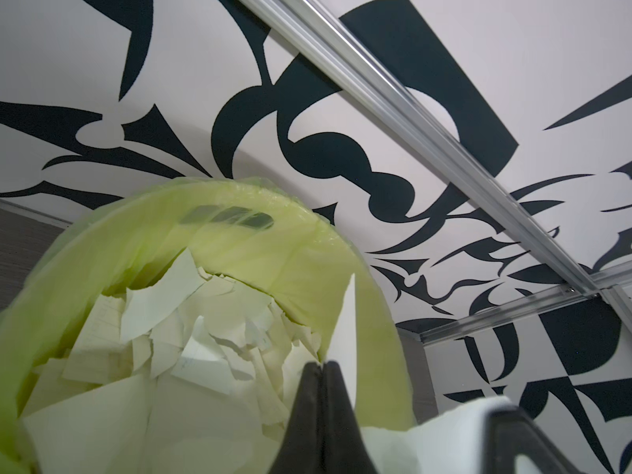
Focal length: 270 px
depth from camera for the surface at (167, 207)
The surface at (167, 207) sits about 18.9 cm away.
How far apart, point to point, are the surface at (290, 126) and the surface at (167, 207)?
Just about 16.8 cm.
I need to know: is the surface at (608, 217) nearer the camera than the surface at (584, 151) is? Answer yes or no.
No.
Which is at less depth: the surface at (435, 157) or the surface at (488, 63)?
Closer: the surface at (488, 63)
Please tell me the depth of the surface at (614, 69) as seen from the camera.
It's roughly 25.8 cm from the lens.
